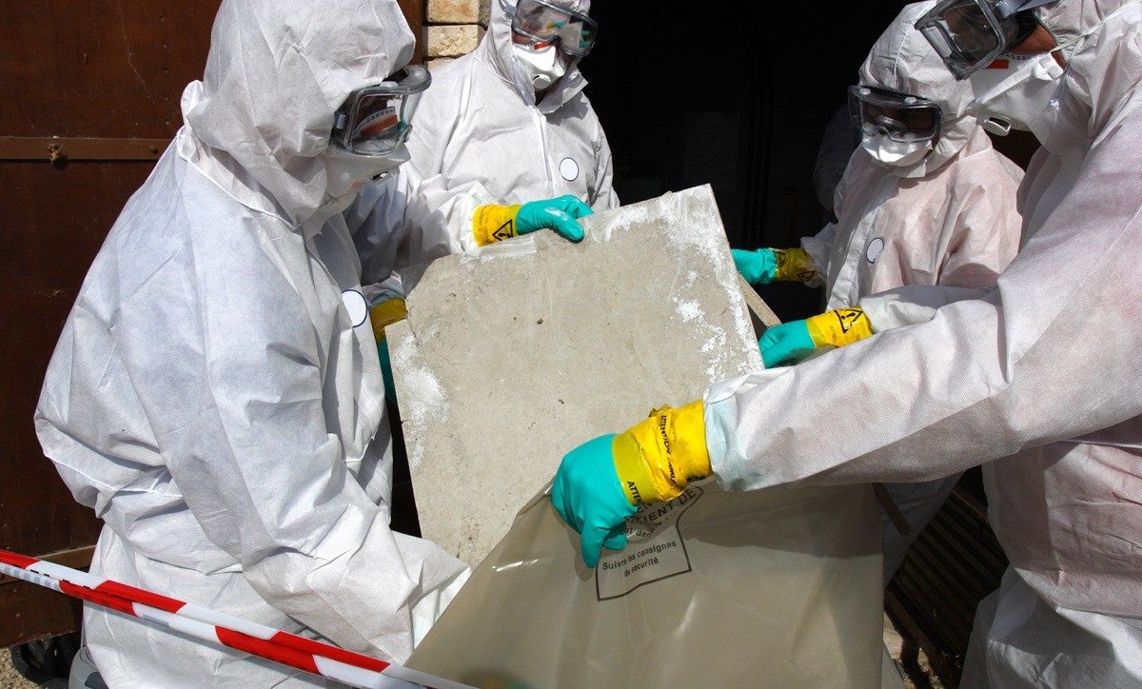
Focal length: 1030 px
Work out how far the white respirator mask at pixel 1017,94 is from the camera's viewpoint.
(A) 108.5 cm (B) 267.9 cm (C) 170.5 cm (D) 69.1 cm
(A)
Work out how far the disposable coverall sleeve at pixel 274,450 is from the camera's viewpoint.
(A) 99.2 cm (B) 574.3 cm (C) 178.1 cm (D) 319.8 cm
(A)
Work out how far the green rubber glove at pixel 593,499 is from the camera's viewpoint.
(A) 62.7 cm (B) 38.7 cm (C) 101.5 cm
(C)
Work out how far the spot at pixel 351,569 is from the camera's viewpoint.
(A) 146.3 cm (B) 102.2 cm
(B)
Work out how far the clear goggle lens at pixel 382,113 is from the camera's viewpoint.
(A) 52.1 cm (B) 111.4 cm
(B)
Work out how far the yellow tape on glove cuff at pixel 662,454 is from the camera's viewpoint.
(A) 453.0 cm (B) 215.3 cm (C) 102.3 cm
(C)
